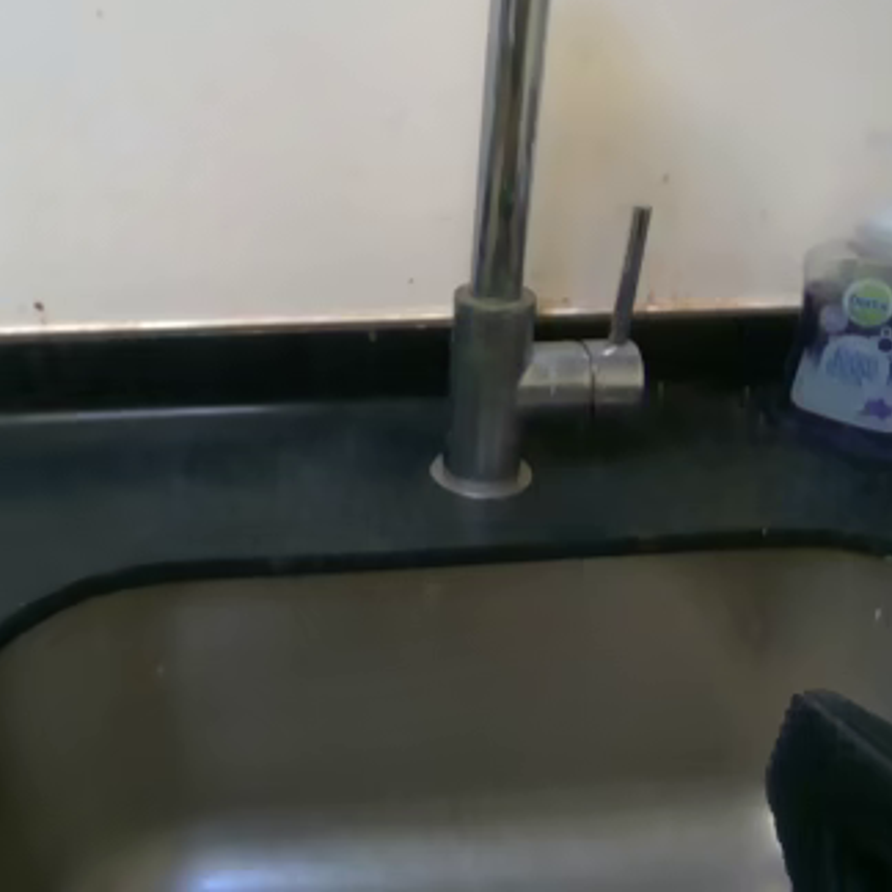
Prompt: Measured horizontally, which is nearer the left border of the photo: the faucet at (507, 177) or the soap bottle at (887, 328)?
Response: the faucet

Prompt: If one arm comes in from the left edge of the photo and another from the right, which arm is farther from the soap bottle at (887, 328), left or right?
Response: left

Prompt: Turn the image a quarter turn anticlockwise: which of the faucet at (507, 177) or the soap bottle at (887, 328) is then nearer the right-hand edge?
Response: the soap bottle

